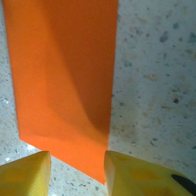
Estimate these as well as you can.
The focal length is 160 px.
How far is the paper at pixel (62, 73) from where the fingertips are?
55 mm

